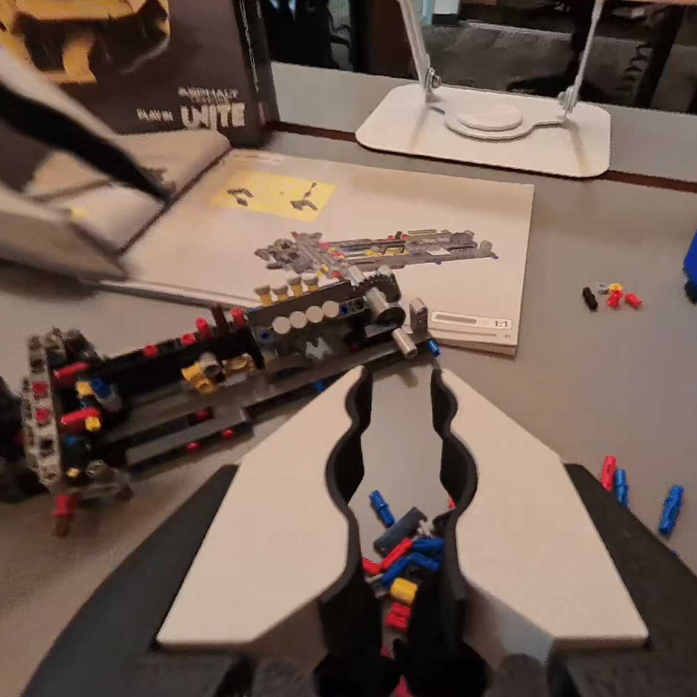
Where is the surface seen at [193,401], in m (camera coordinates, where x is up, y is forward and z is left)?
(-0.029, 0.234, 0.072)

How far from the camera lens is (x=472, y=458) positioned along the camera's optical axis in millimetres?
91

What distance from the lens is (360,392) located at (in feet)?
0.399

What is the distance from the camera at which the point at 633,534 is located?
0.069m

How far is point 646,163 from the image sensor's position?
15.88 inches

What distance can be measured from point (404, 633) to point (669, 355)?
20.7 cm

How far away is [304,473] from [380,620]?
3.93 inches

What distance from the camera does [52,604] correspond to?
0.575 ft

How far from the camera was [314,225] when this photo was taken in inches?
13.93

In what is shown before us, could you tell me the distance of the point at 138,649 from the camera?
0.061 metres

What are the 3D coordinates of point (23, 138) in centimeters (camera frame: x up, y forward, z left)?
(7.4, 20.7, 11.8)

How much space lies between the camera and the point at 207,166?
1.374 ft

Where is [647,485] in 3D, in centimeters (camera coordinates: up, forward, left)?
(-6.2, 18.3, -13.4)

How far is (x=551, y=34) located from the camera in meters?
3.194
